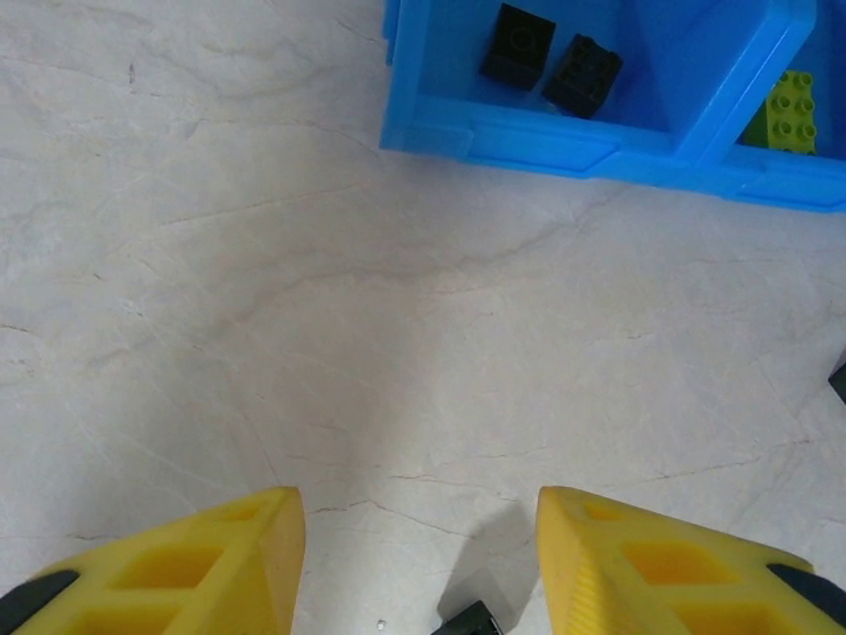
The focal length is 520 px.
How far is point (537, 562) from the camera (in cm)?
27.3
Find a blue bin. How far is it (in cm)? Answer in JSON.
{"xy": [703, 60], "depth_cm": 23.4}
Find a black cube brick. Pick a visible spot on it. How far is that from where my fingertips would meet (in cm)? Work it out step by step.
Where the fingertips would meet: at (419, 515), depth ≈ 9.3 cm
Black cube brick: at (516, 60), depth ≈ 27.8 cm
Forward = object depth - fingertip depth = 27.8 - 9.3 = 18.5 cm
Right of the fingertips ≈ 5.4 cm
Down from the fingertips ≈ -17.5 cm
Straight-line distance = √(forward² + right² + down²) = √(18.5² + 5.4² + (-17.5)²) = 26.0 cm
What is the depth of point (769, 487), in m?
0.300
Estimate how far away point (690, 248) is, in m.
0.310
